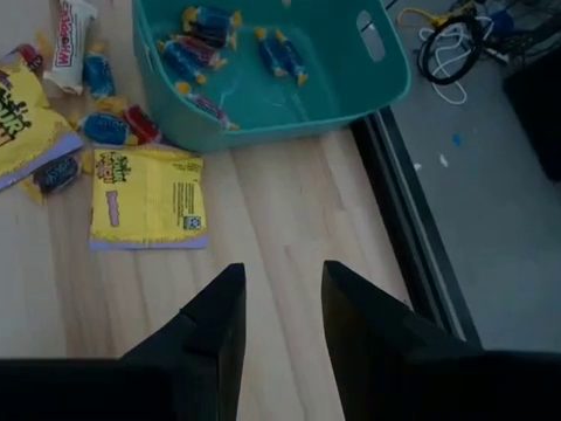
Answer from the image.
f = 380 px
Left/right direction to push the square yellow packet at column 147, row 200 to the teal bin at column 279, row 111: right.
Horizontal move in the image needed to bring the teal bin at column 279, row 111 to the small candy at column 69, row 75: left.
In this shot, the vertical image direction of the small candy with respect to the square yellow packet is up.
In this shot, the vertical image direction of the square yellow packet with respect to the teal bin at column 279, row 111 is down.
